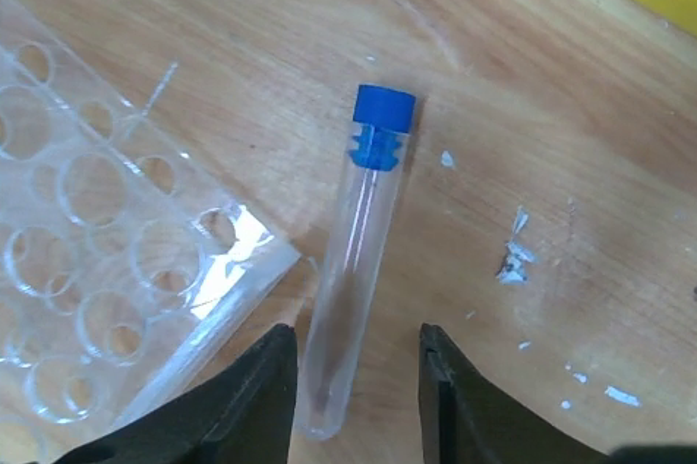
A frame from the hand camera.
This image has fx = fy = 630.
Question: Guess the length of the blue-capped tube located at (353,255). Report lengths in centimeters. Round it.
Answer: approx. 9cm

